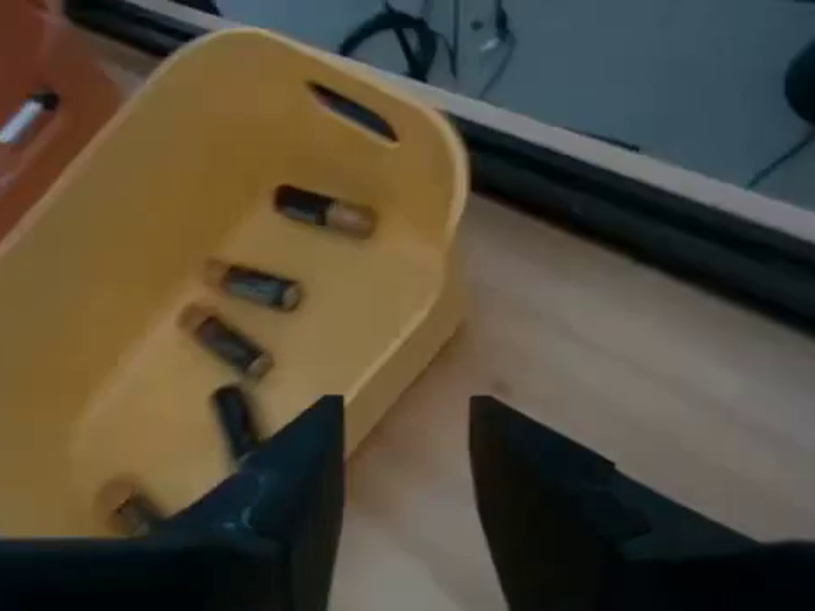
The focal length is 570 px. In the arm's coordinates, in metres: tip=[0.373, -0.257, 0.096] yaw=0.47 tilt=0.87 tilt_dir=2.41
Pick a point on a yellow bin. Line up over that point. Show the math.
Yellow bin: pixel (58, 379)
Spot straight below the gripper: (496, 490)
Error right in the picture: about -0.179 m
Error up in the picture: about 0.053 m
Picture right, in the arm's axes = (cos(yaw), sin(yaw)) = (cos(0.47), sin(0.47)) = (0.892, 0.453)
Picture up, in the arm's axes = (-sin(yaw), cos(yaw)) = (-0.453, 0.892)
Move = error right * picture right + error up * picture up = -0.179 * (0.892, 0.453) + 0.053 * (-0.453, 0.892) = (-0.184, -0.034) m
Goal = tip + move = (0.373, -0.257) + (-0.184, -0.034) = (0.189, -0.291) m
Length of the move = sqrt((-0.184)^2 + (-0.034)^2) = 0.187 m
Lined up to begin with (within 0.02 m)? 0.187 >= 0.02, so no
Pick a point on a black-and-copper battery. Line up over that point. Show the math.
Black-and-copper battery: pixel (305, 205)
Spot straight below the gripper: (496, 490)
Error right in the picture: about -0.065 m
Error up in the picture: about 0.120 m
Picture right, in the arm's axes = (cos(yaw), sin(yaw)) = (cos(0.47), sin(0.47)) = (0.892, 0.453)
Picture up, in the arm's axes = (-sin(yaw), cos(yaw)) = (-0.453, 0.892)
Move = error right * picture right + error up * picture up = -0.065 * (0.892, 0.453) + 0.120 * (-0.453, 0.892) = (-0.112, 0.078) m
Goal = tip + move = (0.373, -0.257) + (-0.112, 0.078) = (0.261, -0.179) m
Length of the move = sqrt((-0.112)^2 + 0.078^2) = 0.136 m
Lined up to begin with (within 0.02 m)? 0.136 >= 0.02, so no
